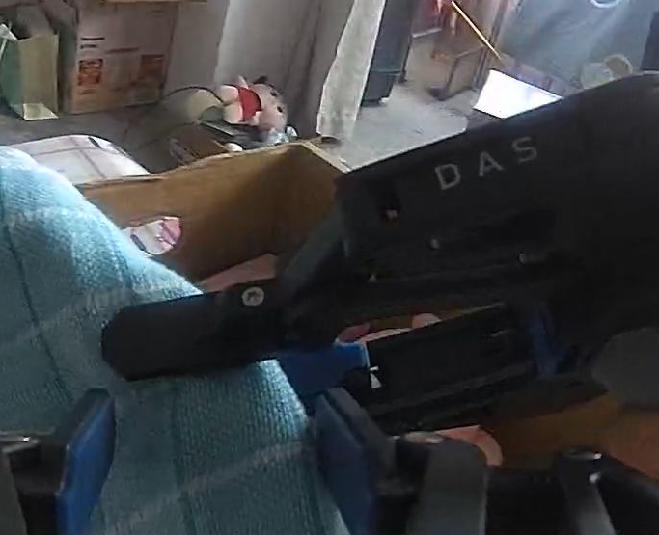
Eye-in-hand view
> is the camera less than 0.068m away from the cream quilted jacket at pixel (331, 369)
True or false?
Not found
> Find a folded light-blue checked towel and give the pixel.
(54, 294)
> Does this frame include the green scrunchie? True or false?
False
